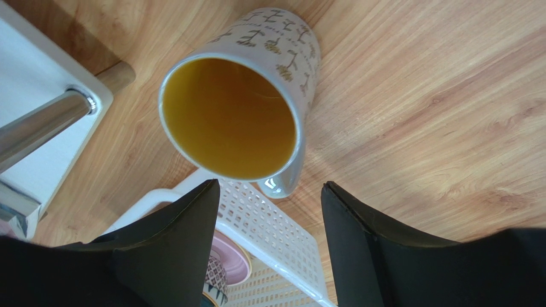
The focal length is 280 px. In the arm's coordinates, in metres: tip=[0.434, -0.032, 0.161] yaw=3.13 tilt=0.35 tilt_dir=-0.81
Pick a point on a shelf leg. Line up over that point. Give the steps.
Shelf leg: at (45, 124)
Where the gripper would land: (278, 158)
Gap right in the picture ~ -0.189 m
Gap up in the picture ~ -0.004 m
Picture right, in the arm's axes = (cos(yaw), sin(yaw)) = (cos(3.13), sin(3.13)) = (-1.000, 0.012)
Picture up, in the arm's axes = (-sin(yaw), cos(yaw)) = (-0.012, -1.000)
Move = gap right * picture right + gap up * picture up = -0.189 * (-1.000, 0.012) + (-0.004) * (-0.012, -1.000) = (0.189, 0.002) m
New position = tip + move = (0.434, -0.032) + (0.189, 0.002) = (0.623, -0.030) m
Distance to move = sqrt(0.189**2 + 0.002**2) = 0.189 m
Lined up before moving (within 0.02 m)? 0.189 >= 0.02, so no
